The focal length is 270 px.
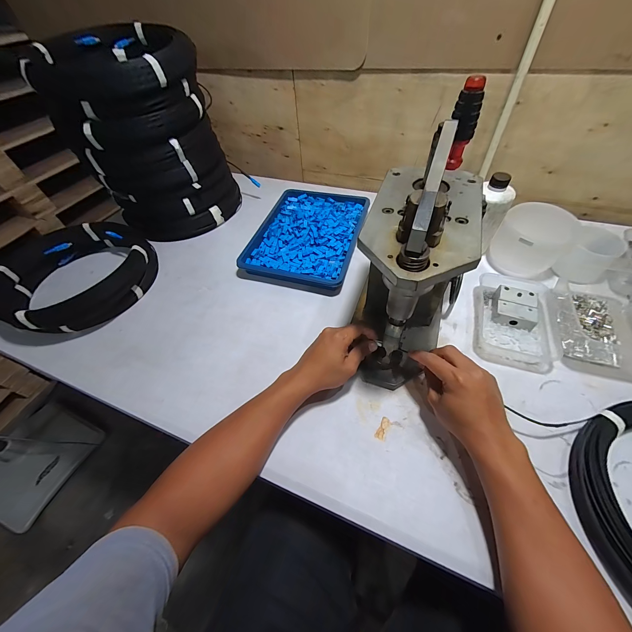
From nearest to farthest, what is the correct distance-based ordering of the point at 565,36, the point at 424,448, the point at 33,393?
the point at 424,448
the point at 565,36
the point at 33,393

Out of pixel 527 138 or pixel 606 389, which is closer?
pixel 606 389

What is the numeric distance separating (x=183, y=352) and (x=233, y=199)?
46.2 cm

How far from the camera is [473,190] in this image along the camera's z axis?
1.218ft

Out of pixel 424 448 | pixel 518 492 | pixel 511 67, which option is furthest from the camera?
pixel 511 67

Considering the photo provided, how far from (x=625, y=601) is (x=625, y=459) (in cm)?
15.5

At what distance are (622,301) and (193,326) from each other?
800 millimetres

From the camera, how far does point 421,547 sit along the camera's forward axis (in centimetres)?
31.2

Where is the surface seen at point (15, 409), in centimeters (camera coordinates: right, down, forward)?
(-131.7, 41.2, 118.6)

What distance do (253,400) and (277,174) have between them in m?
0.850

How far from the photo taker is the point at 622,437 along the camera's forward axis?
36.5 centimetres

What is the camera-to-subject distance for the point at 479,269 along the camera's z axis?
59.2 centimetres

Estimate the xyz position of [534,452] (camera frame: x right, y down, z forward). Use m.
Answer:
(0.297, 0.186, 0.369)

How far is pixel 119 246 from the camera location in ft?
2.281

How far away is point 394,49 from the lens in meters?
0.615

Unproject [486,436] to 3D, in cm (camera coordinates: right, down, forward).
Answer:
(19.6, 13.9, 31.1)

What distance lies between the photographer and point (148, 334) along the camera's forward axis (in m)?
0.523

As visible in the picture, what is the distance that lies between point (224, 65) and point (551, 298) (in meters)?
1.018

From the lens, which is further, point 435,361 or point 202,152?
point 202,152

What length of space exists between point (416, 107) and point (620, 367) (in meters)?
0.707

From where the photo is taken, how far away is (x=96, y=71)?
0.587m

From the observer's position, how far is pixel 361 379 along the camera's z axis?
1.468 feet

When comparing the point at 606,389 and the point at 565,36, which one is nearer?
the point at 606,389
